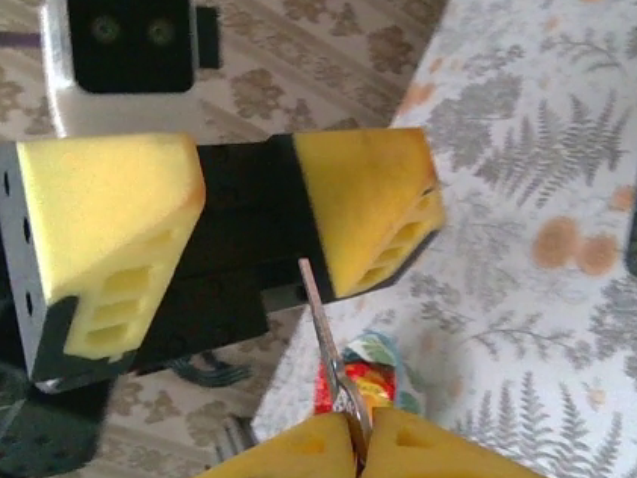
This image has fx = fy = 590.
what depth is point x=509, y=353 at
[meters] 0.404 m
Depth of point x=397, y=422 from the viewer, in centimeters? 8.5 cm
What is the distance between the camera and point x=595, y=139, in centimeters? 40.9 cm
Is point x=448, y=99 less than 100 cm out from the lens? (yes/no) yes
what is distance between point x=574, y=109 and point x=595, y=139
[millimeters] 44 mm
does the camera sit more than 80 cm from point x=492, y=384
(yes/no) no
